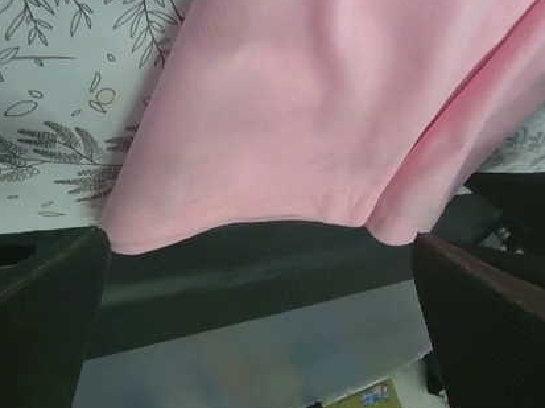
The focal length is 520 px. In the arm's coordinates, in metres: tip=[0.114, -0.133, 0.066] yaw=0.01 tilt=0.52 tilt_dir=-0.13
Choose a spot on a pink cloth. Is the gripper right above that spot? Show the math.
Pink cloth: pixel (392, 8)
Going straight down, the gripper lands at: (184, 129)
Gap right in the picture ≈ 0.084 m
Gap up in the picture ≈ 0.018 m
Picture right, in the arm's axes = (cos(yaw), sin(yaw)) = (cos(0.01), sin(0.01)) = (1.000, 0.010)
Picture up, in the arm's axes = (-sin(yaw), cos(yaw)) = (-0.010, 1.000)
Move = gap right × picture right + gap up × picture up = 0.084 × (1.000, 0.010) + 0.018 × (-0.010, 1.000) = (0.084, 0.019) m
Target = tip + move = (0.114, -0.133) + (0.084, 0.019) = (0.198, -0.114) m
Distance to move = √(0.084² + 0.019²) = 0.086 m
Lined up (within 0.02 m)? 0.086 ≥ 0.02, so no
